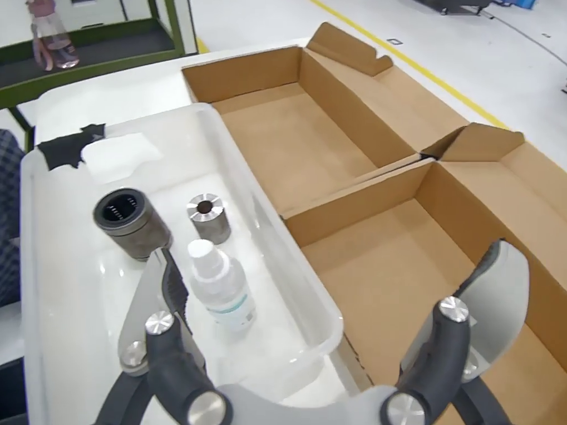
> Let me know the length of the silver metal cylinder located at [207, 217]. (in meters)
Approximately 0.062 meters.
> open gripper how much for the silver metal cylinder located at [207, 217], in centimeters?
Approximately 3.5 centimeters.
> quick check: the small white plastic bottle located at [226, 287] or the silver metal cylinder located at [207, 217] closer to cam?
The small white plastic bottle.
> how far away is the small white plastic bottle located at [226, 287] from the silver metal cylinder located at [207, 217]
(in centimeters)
Approximately 11.9 centimeters.
